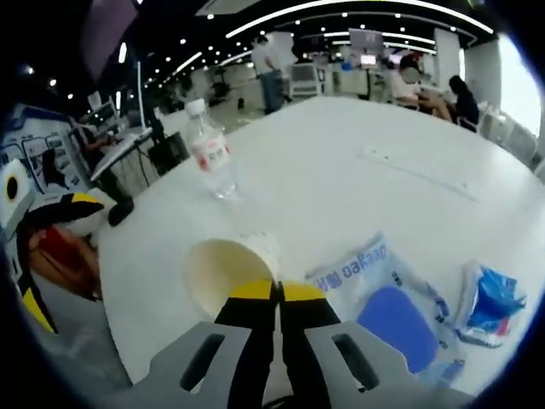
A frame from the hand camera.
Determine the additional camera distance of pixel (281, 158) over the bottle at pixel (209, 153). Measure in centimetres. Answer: 13.2
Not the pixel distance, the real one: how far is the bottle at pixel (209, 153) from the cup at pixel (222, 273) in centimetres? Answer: 20.0
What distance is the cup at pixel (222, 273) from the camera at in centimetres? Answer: 11.5
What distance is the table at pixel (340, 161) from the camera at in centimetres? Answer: 34.1
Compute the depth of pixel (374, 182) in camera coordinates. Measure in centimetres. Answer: 27.6
